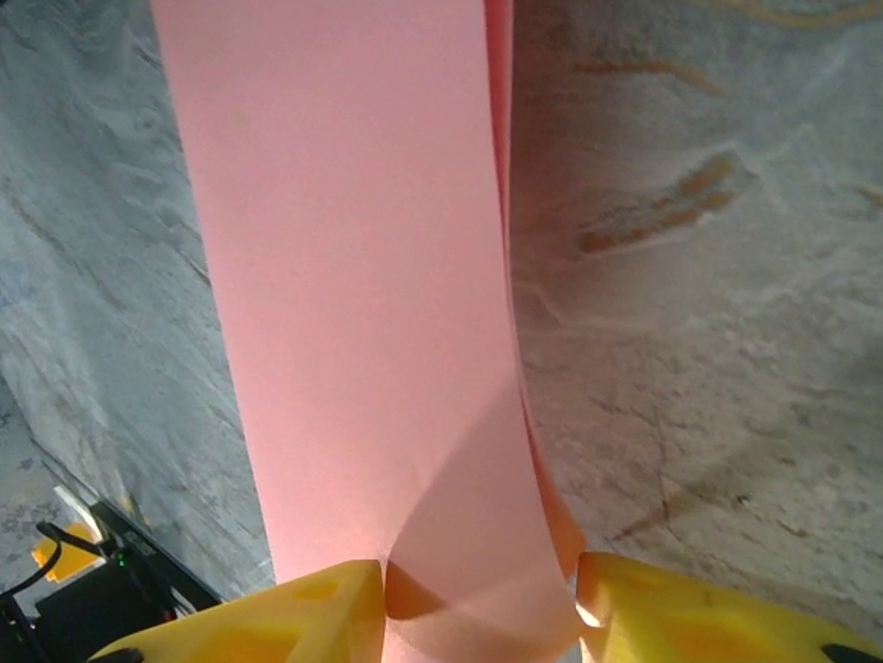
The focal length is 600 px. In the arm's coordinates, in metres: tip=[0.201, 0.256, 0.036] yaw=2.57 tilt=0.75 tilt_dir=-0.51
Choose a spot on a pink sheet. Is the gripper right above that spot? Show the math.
Pink sheet: at (345, 130)
Going straight down, the gripper lands at: (522, 547)
Error right in the image ≈ -0.038 m
Error up in the image ≈ 0.063 m
Image right, in the arm's axes = (cos(yaw), sin(yaw)) = (cos(2.57), sin(2.57)) = (-0.841, 0.541)
Image up, in the arm's axes = (-sin(yaw), cos(yaw)) = (-0.541, -0.841)
Move = error right * image right + error up * image up = -0.038 * (-0.841, 0.541) + 0.063 * (-0.541, -0.841) = (-0.002, -0.074) m
Goal = tip + move = (0.201, 0.256) + (-0.002, -0.074) = (0.199, 0.182) m
Length of the move = sqrt((-0.002)^2 + (-0.074)^2) = 0.074 m
Lined up (within 0.02 m)? 0.074 >= 0.02, so no
